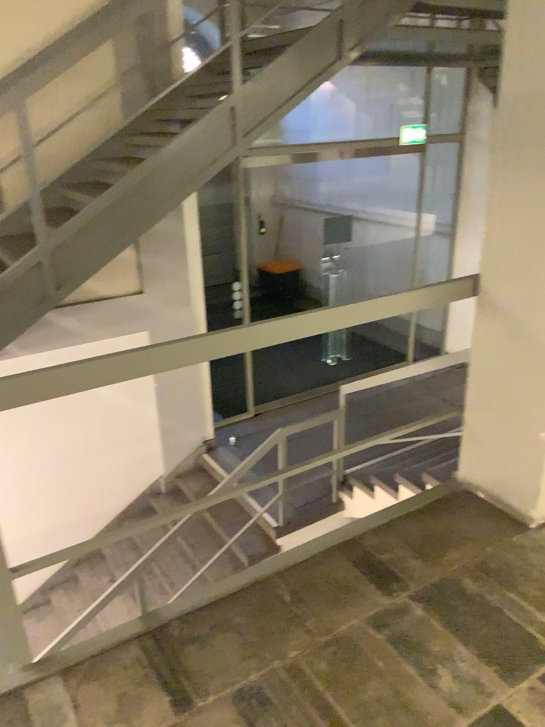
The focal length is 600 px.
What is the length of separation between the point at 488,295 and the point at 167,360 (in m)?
1.28

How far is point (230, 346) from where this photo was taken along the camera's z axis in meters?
1.71

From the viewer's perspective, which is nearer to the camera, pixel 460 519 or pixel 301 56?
pixel 460 519

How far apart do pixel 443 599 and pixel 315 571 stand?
0.43 metres

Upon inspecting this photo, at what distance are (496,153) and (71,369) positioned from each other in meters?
1.57

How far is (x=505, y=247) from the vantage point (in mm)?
2127

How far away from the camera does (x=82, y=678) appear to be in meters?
1.73

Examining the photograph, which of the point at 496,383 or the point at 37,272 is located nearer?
the point at 496,383

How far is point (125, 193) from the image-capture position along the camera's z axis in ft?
11.8

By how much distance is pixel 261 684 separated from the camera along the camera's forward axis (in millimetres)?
1685

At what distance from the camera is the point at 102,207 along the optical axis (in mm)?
3580

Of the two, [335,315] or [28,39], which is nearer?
[335,315]

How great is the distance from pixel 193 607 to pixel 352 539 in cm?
63

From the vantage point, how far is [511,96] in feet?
6.53

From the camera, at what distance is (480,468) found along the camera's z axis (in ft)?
7.96

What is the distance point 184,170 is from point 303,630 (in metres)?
2.82

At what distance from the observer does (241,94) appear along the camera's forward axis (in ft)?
12.6

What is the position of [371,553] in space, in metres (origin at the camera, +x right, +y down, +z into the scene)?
(0.36, 0.71, 2.16)

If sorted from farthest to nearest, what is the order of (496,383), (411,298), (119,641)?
(496,383), (411,298), (119,641)

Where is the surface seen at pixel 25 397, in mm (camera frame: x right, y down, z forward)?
(-619, 106, 1519)

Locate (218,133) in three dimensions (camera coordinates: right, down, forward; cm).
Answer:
(-33, -140, 381)

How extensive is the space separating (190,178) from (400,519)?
8.15 feet

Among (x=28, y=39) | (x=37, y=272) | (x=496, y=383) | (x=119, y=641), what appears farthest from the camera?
(x=28, y=39)
